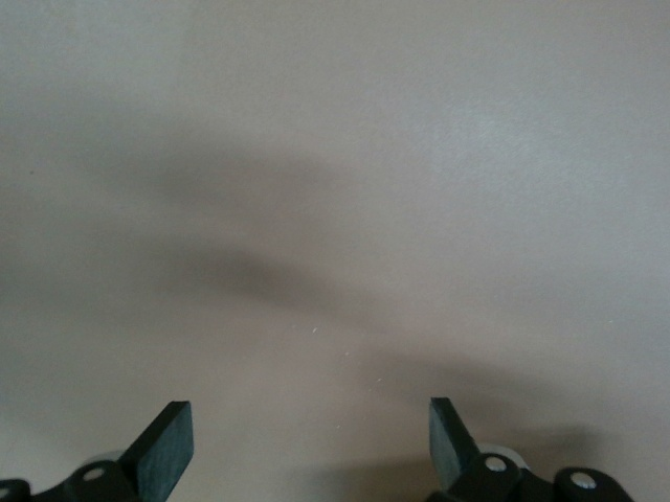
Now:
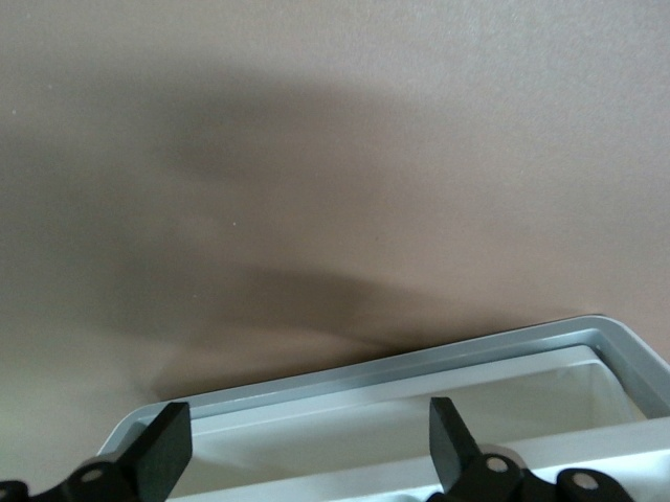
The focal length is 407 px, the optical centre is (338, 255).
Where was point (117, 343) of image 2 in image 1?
out of view
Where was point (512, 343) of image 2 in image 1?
out of view
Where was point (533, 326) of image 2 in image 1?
out of view
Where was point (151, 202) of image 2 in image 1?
[399, 476]
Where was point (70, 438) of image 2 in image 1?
out of view
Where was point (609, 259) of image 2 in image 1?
out of view
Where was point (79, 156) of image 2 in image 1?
[367, 451]
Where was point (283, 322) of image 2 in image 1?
out of view
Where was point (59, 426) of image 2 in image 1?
out of view
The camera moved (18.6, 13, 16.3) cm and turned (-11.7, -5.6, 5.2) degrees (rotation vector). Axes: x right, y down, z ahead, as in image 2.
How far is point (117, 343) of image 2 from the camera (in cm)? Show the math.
In image 1: out of view, so can't triangulate
Estimated depth ≈ 23.3 cm
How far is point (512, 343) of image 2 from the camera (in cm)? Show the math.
In image 1: out of view, so can't triangulate
Estimated depth ≈ 20.1 cm
